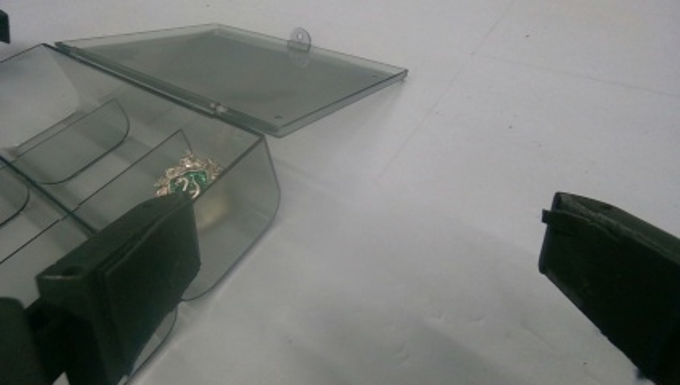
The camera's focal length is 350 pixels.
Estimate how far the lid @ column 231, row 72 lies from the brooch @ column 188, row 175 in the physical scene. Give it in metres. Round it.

0.10

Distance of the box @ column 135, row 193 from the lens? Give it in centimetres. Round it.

18

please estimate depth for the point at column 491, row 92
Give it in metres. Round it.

0.21

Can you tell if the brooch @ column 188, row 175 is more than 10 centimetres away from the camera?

Yes

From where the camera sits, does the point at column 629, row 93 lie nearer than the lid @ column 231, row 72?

Yes

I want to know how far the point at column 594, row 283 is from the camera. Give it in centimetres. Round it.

7

